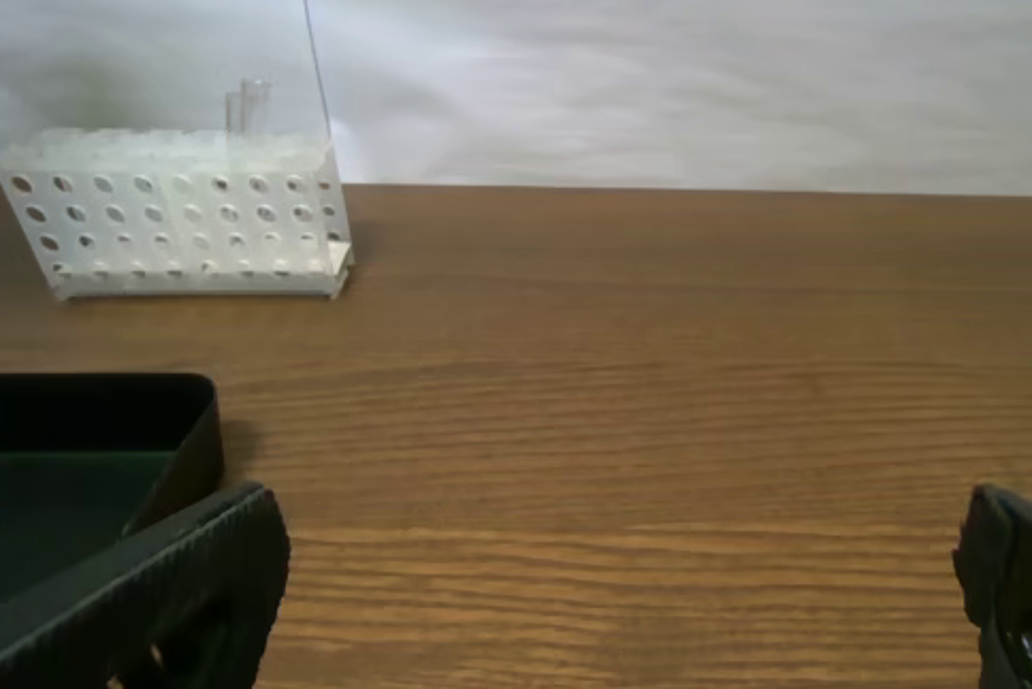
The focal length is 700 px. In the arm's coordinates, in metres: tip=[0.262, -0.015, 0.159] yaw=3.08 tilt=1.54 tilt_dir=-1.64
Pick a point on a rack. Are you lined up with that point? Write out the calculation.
Rack: at (178, 210)
Going straight down, the gripper lands: below the picture
Gap right in the picture ≈ -0.276 m
Gap up in the picture ≈ 0.327 m
Picture right, in the arm's axes = (cos(yaw), sin(yaw)) = (cos(3.08), sin(3.08)) = (-0.998, 0.062)
Picture up, in the arm's axes = (-sin(yaw), cos(yaw)) = (-0.062, -0.998)
Move = gap right · picture right + gap up · picture up = -0.276 · (-0.998, 0.062) + 0.327 · (-0.062, -0.998) = (0.255, -0.343) m
Target = tip + move = (0.262, -0.015) + (0.255, -0.343) = (0.517, -0.358) m
Distance to move = √(0.255² + (-0.343)²) = 0.427 m
Lined up (within 0.02 m)? 0.427 ≥ 0.02, so no
